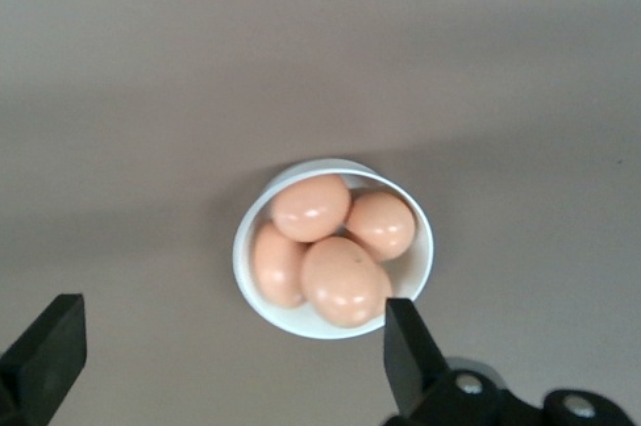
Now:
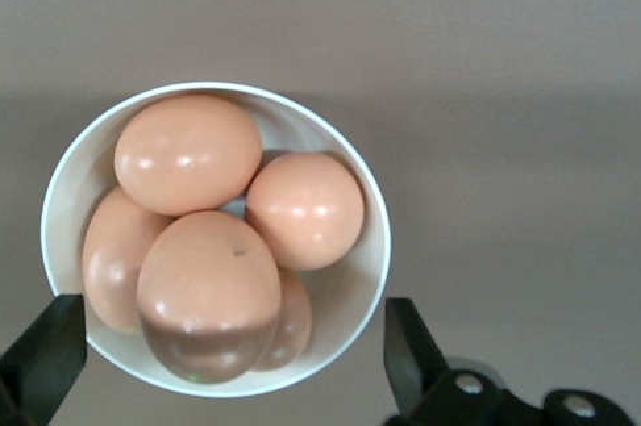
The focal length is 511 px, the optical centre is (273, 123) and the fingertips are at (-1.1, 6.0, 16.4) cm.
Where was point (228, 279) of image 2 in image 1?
[355, 275]
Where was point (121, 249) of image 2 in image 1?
[282, 263]
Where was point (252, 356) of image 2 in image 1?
[372, 312]
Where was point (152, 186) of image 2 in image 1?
[297, 229]
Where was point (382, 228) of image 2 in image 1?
[426, 230]
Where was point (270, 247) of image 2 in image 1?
[367, 252]
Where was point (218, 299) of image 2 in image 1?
[352, 286]
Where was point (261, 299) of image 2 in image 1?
[373, 282]
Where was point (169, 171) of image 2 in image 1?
[304, 220]
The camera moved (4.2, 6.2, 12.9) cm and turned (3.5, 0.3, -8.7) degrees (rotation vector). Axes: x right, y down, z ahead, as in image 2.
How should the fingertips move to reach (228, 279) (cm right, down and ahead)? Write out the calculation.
Same point in image 1: (355, 275)
Lens distortion: small
Corrected for the turn = (355, 275) rotated by (-3.5, -0.3, 8.7) degrees = (327, 320)
Shift in x = 327 - 228 = 99 px
Pixels from centre = 327 - 273 = 54 px
Depth = (focal length · move right - pixels from centre · move ahead) / shift = (511 · 4.2 - 54 · 12.9) / 99 = (2146.2 - 696.6) / 99 = 1449.6 / 99 = 14.6 cm
Right of the camera = (x - centre x) · depth / focal length = (228 - 273) · 14.6 / 511 = -1.3 cm
Down from the camera = (y - centre y) · depth / focal length = (279 - 123) · 14.6 / 511 = 4.5 cm
Offset = (right, down, depth) - fingertips = (-1.3, 4.5, 14.6) - (-1.1, 6.0, 16.4) = (-0.2, -1.5, -1.8) cm
Would the fingertips close on that exact spot? maybe
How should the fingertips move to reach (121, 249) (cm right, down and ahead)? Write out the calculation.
Same point in image 1: (282, 263)
Lens distortion: small
Corrected for the turn = (282, 263) rotated by (-3.5, -0.3, 8.7) degrees = (255, 297)
Shift in x = 255 - 121 = 134 px
Pixels from centre = 255 - 273 = -18 px
Depth = (focal length · move right - pixels from centre · move ahead) / shift = (511 · 4.2 - (-18) · 12.9) / 134 = (2146.2 - (-232.2)) / 134 = 2378.4 / 134 = 17.7 cm
Right of the camera = (x - centre x) · depth / focal length = (121 - 273) · 17.7 / 511 = -5.3 cm
Down from the camera = (y - centre y) · depth / focal length = (249 - 123) · 17.7 / 511 = 4.4 cm
Offset = (right, down, depth) - fingertips = (-5.3, 4.4, 17.7) - (-1.1, 6.0, 16.4) = (-4.2, -1.6, 1.3) cm
Would the fingertips close on that exact spot? no
